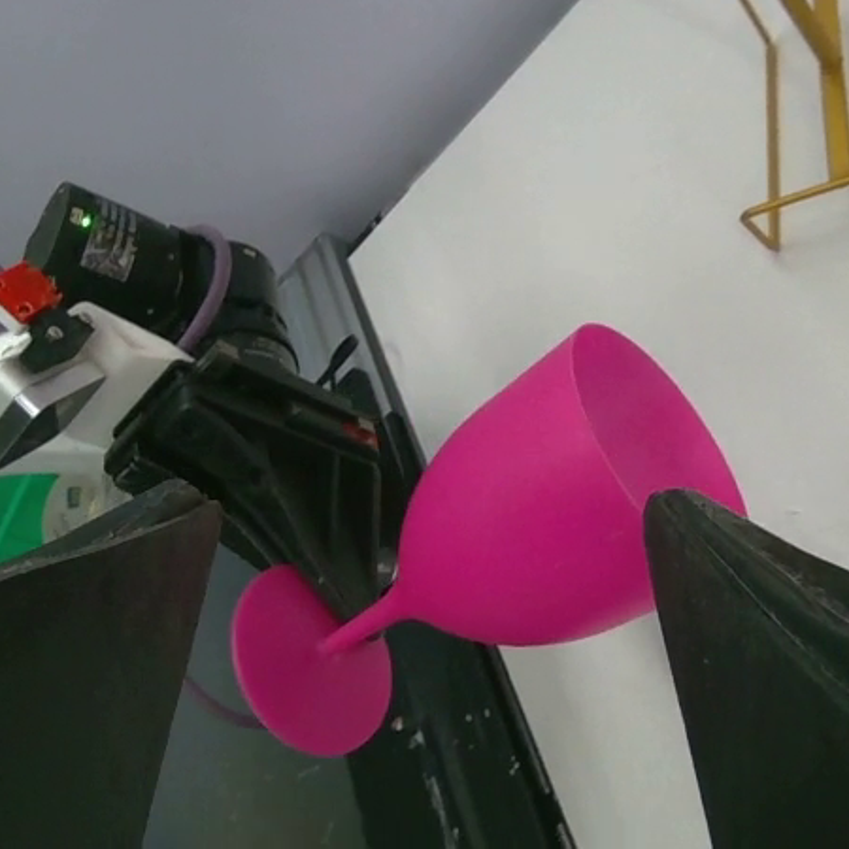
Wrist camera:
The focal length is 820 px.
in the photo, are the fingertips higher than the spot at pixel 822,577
Yes.
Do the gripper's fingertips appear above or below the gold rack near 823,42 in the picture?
The gripper's fingertips appear below the gold rack near 823,42 in the picture.
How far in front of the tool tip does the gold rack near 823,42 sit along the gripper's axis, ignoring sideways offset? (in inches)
Around 12 in to go.
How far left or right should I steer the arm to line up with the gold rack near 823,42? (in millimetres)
194 mm right or so.
